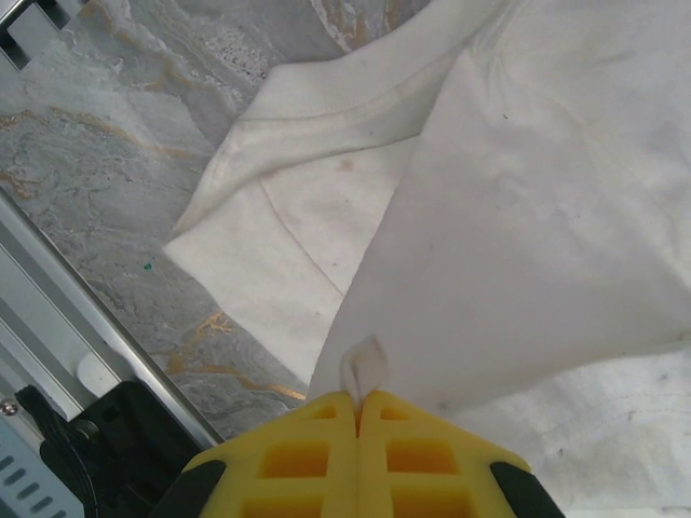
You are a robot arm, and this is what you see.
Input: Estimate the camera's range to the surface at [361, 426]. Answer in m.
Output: 0.074 metres
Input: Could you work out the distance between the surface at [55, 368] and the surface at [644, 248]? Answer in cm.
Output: 29.2 centimetres
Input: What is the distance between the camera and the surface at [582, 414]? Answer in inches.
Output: 7.5 inches
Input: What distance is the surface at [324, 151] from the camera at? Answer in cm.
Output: 19.1 centimetres
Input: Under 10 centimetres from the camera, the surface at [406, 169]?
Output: No
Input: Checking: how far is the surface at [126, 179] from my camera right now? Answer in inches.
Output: 7.9 inches
